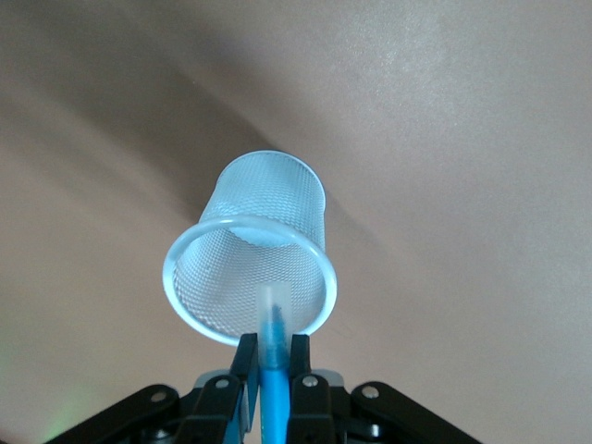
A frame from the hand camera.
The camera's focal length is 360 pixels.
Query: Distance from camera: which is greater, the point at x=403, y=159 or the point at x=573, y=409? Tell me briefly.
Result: The point at x=573, y=409.
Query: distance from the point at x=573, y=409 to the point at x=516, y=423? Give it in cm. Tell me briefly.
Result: About 6.1 cm, straight-line.
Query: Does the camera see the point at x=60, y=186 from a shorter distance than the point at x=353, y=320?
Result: yes
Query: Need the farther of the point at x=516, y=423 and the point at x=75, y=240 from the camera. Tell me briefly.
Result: That would be the point at x=516, y=423.
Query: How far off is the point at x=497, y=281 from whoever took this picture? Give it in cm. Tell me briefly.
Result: I'd say 29.6 cm.
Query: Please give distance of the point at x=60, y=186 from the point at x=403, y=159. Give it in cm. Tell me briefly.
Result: About 24.8 cm.
